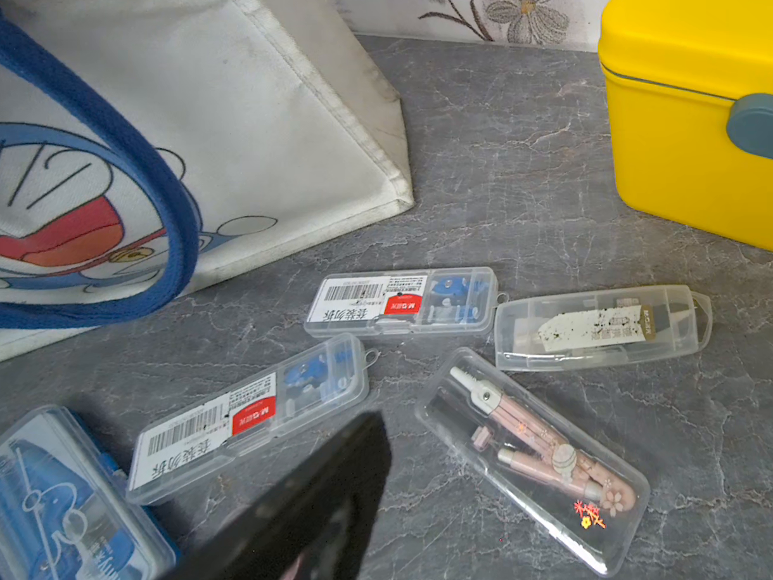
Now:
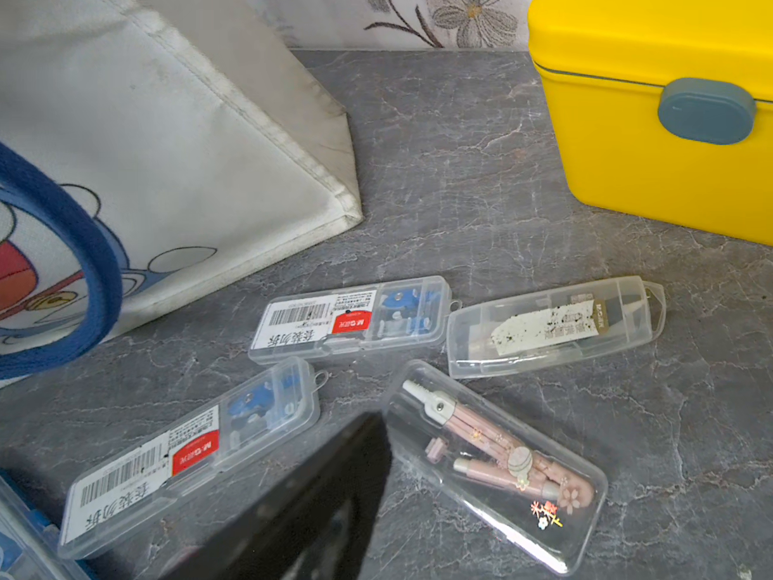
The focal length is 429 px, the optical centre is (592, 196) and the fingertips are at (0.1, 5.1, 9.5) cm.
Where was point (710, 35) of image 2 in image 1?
out of view
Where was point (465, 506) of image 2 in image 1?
[508, 496]
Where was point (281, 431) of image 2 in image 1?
[333, 404]
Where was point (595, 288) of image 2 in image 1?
[642, 293]
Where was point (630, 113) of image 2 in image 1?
[697, 124]
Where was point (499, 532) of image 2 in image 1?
[541, 526]
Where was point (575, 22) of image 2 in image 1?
[648, 29]
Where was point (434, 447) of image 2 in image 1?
[481, 435]
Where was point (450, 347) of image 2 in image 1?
[496, 338]
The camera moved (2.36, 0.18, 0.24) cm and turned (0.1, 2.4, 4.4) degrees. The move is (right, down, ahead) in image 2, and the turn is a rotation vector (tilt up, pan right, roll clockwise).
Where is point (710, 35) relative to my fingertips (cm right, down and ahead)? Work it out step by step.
In image 1: out of view, so can't triangulate
Depth ≈ 20.5 cm
Right of the camera ≈ 5.7 cm
Down from the camera ≈ -7.2 cm
From the fingertips = (right, down, depth) - fingertips = (5.7, -7.2, 20.5) - (0.1, 5.1, 9.5) = (5.6, -12.3, 11.0) cm
Between the fingers? no
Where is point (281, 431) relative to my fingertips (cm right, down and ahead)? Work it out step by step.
In image 1: (333, 404)
Lens distortion: small
With the camera's turn undone = (333, 404) rotated by (-0.1, -2.4, -4.4) degrees = (325, 431)
Shift in x = 325 - 281 = 44 px
Pixels from centre = 325 - 592 = -267 px
Depth = (focal length × move right - pixels from centre × move ahead) / shift = (429 × 2.36 - (-267) × 0.24) / 44 = (1012.44 - (-64.08)) / 44 = 1076.52 / 44 = 24.5 cm
Right of the camera ≈ -17.8 cm
Down from the camera ≈ 12.6 cm
From the fingertips = (right, down, depth) - fingertips = (-17.8, 12.6, 24.5) - (0.1, 5.1, 9.5) = (-17.9, 7.5, 15.0) cm
Between the fingers? no
